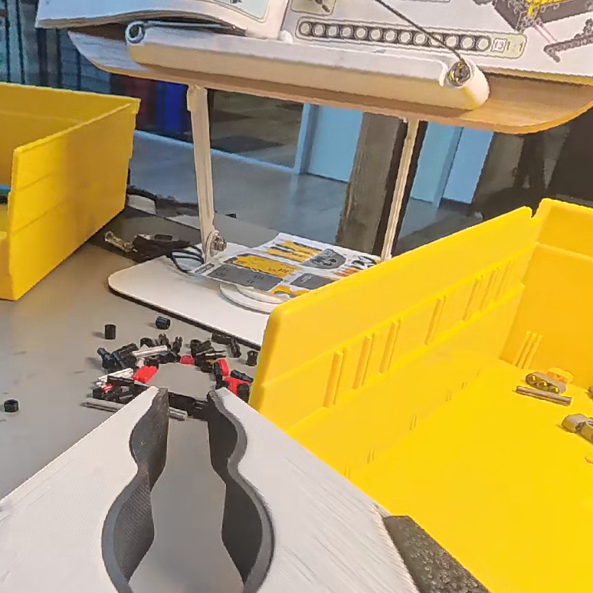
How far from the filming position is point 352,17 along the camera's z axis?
398 mm

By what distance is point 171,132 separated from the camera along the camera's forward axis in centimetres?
524.3

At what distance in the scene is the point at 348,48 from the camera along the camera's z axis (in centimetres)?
39.5

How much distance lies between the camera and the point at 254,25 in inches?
15.67

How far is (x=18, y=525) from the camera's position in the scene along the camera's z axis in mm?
82

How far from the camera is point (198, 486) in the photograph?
27.3 cm
